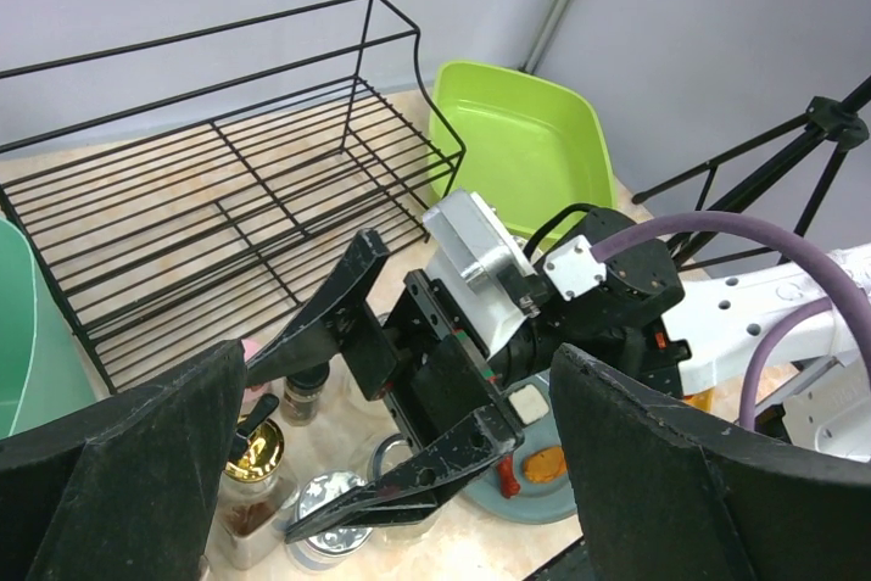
Would a gripper starting at the left edge of the image have more or less risk of hitting the shiny-lidded cylindrical jar at [256, 502] than one at the right edge?
A: more
B: less
Answer:
A
Is the small jar at [302, 385] closer to the image's right edge than to its left edge?
A: yes
B: no
Answer:
B
When the gripper slides sideways to push the shiny-lidded cylindrical jar at [256, 502], which side of the gripper leads, right or left, from the camera's view?
A: left
B: right
Answer:
A
